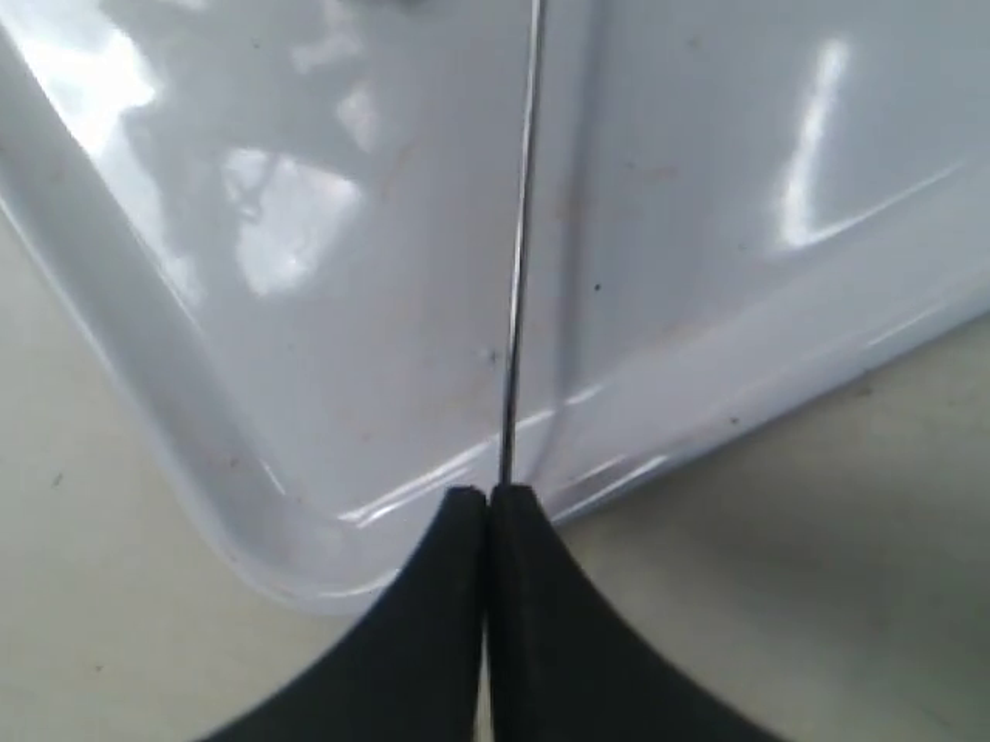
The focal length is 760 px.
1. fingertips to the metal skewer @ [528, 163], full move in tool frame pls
0.007 meters to the right / 0.054 meters up / 0.035 meters forward
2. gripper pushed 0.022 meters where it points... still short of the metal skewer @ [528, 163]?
yep
